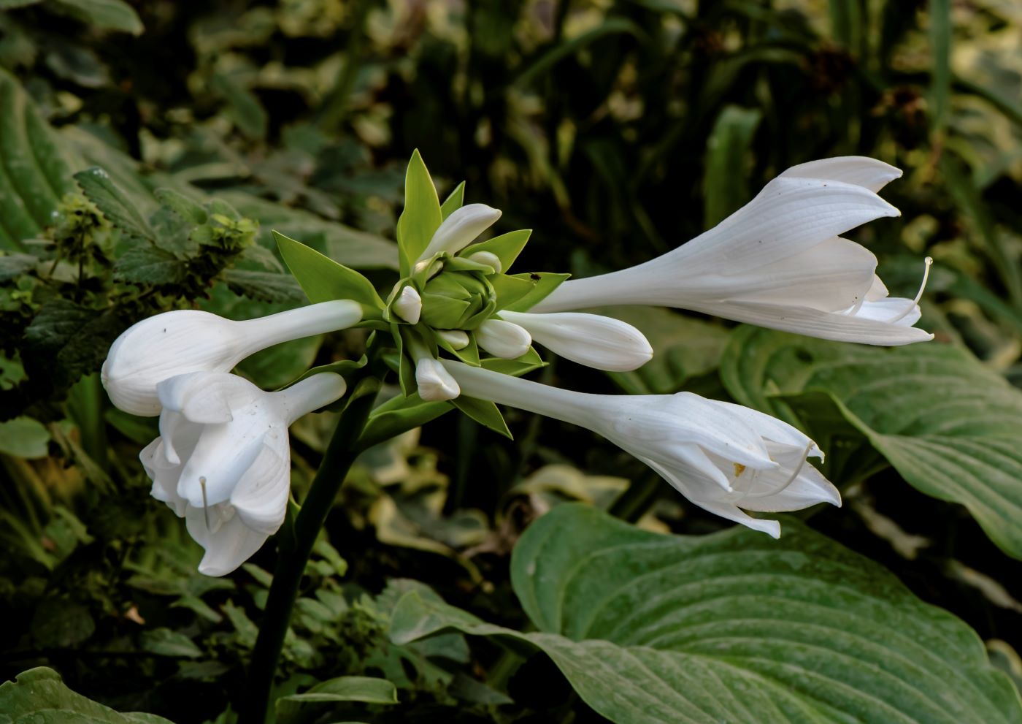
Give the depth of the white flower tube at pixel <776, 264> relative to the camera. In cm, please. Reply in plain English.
The range from the camera to the white flower tube at pixel <776, 264> is 35.3 cm.
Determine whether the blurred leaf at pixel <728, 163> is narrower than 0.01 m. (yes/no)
no
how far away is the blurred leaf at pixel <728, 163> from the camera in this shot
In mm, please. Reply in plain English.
Measured from the camera, the blurred leaf at pixel <728, 163> is 699 mm away.
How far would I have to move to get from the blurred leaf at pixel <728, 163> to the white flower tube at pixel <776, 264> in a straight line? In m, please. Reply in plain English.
The blurred leaf at pixel <728, 163> and the white flower tube at pixel <776, 264> sit about 0.355 m from each other.
